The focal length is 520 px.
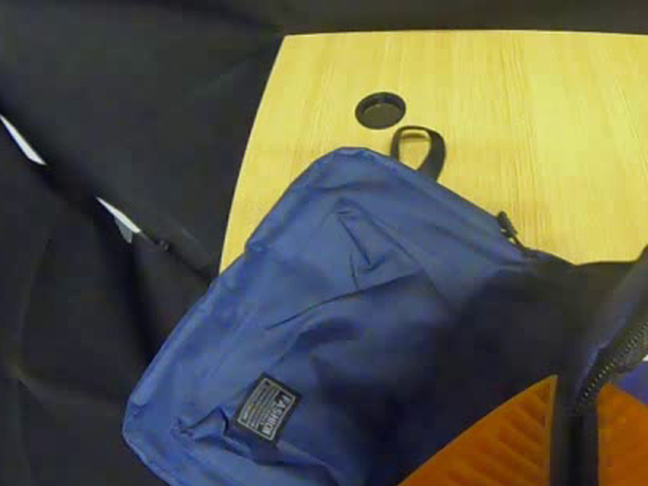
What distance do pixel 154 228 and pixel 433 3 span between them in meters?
0.67

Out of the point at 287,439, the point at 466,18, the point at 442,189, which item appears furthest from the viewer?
the point at 466,18

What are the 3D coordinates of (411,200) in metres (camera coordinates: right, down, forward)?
(0.062, -0.035, 0.358)

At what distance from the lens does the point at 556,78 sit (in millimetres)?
520

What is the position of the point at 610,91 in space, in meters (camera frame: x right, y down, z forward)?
(0.325, -0.204, 0.495)

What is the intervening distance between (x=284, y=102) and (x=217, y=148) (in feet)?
0.70

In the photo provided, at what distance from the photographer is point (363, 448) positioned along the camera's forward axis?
11.91 inches

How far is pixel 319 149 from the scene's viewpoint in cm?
55.5

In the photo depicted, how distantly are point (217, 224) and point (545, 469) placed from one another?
911 mm

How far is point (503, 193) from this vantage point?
0.47 meters

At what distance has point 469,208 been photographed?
0.36 meters

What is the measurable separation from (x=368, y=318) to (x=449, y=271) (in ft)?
0.22

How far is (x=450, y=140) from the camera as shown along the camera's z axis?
0.52 m

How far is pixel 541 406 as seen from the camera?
0.12 meters

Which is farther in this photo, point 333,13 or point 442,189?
point 333,13

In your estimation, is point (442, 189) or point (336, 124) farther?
point (336, 124)

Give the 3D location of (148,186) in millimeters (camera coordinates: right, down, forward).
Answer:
(-306, -91, 822)

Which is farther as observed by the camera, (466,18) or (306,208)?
(466,18)

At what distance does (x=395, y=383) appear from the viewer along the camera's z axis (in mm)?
318

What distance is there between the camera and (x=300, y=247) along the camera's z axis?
0.36 m

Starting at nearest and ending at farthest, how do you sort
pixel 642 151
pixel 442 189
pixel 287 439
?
pixel 287 439, pixel 442 189, pixel 642 151

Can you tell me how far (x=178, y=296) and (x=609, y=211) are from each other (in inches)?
30.27

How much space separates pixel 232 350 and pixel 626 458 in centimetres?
28.4
